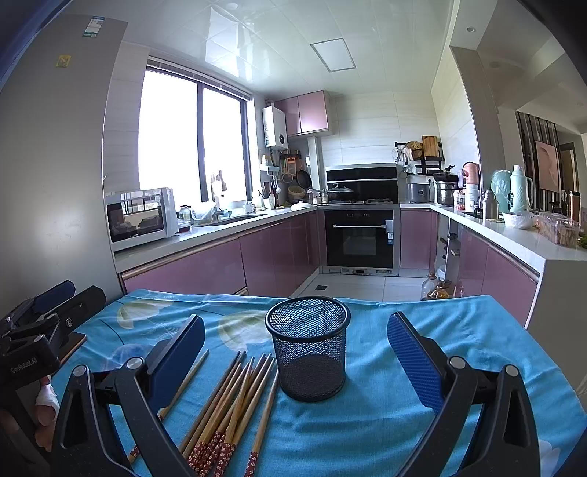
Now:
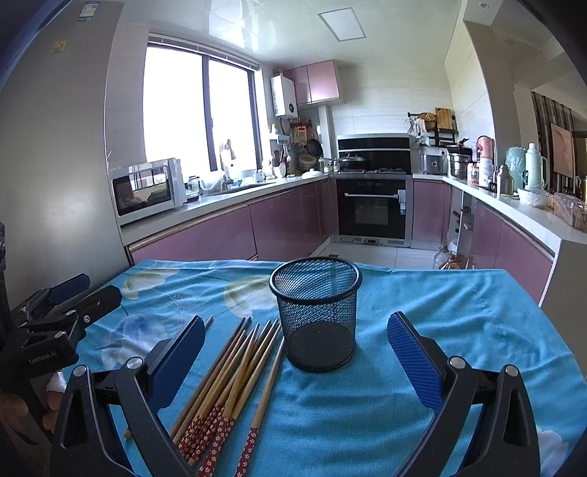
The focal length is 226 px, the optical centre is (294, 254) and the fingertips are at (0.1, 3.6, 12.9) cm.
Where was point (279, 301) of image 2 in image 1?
[274, 339]
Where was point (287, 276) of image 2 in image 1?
[281, 316]
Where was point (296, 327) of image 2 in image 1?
[290, 361]
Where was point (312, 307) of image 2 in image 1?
[304, 344]
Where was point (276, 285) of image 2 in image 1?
[272, 324]
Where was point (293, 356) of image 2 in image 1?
[287, 388]
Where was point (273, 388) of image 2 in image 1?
[269, 417]
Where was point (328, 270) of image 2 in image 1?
[319, 309]
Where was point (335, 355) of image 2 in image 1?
[327, 386]
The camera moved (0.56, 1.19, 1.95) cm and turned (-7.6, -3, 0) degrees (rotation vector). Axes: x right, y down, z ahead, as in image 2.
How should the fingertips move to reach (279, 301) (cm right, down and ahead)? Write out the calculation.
In image 1: (274, 339)
Lens distortion: small
Corrected for the turn = (274, 339) rotated by (7.6, 3, 0) degrees = (286, 306)
Shift in x = 286 - 279 = 7 px, too small to triangulate
Depth by eye ≈ 19.9 cm
Right of the camera ≈ -1.4 cm
Down from the camera ≈ 4.3 cm
Offset = (right, down, depth) - fingertips = (-1.4, 4.3, 19.9) - (0.1, 3.6, 12.9) = (-1.5, 0.7, 7.0) cm
Between the fingers? no
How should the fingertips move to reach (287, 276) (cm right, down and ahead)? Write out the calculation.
In image 1: (281, 316)
Lens distortion: small
Corrected for the turn = (281, 316) rotated by (7.6, 3, 0) degrees = (293, 285)
Shift in y = 285 - 276 = 9 px, too small to triangulate
Depth by eye ≈ 23.4 cm
Right of the camera = (x - centre x) * depth / focal length = (287 - 294) * 23.4 / 226 = -0.7 cm
Down from the camera = (y - centre y) * depth / focal length = (276 - 254) * 23.4 / 226 = 2.3 cm
Offset = (right, down, depth) - fingertips = (-0.7, 2.3, 23.4) - (0.1, 3.6, 12.9) = (-0.8, -1.3, 10.5) cm
Between the fingers? no
